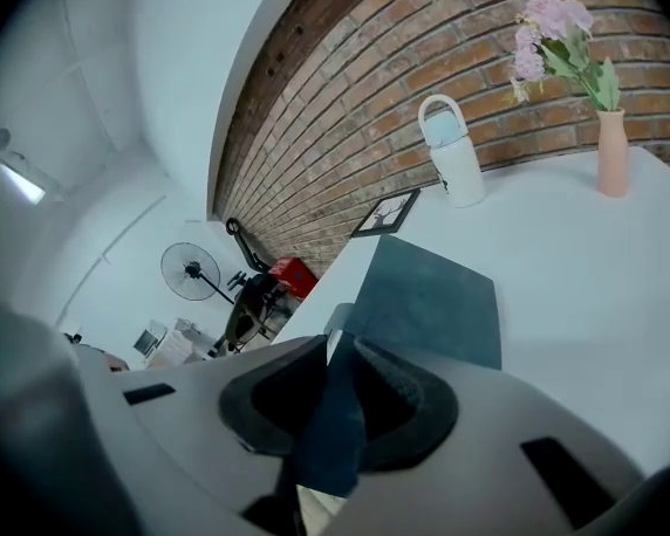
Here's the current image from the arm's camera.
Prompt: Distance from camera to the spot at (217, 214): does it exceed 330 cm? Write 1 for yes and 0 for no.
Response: 0

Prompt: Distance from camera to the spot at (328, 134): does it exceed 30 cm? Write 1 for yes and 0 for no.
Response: 1

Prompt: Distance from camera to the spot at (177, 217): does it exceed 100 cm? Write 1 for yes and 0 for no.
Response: 1

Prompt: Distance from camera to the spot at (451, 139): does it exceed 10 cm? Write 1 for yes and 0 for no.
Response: 1

